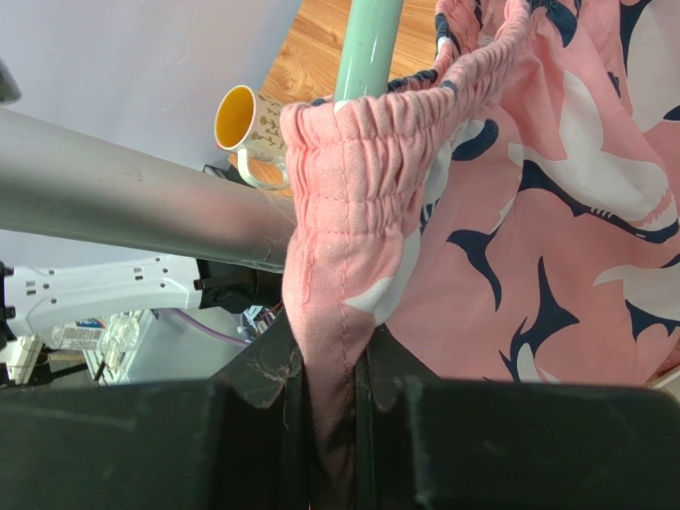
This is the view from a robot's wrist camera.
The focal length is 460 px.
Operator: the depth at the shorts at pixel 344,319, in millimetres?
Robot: About 94 millimetres.
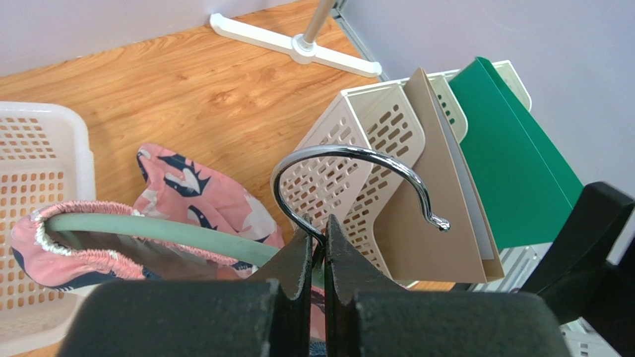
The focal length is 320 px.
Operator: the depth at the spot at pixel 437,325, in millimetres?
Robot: About 31 millimetres.
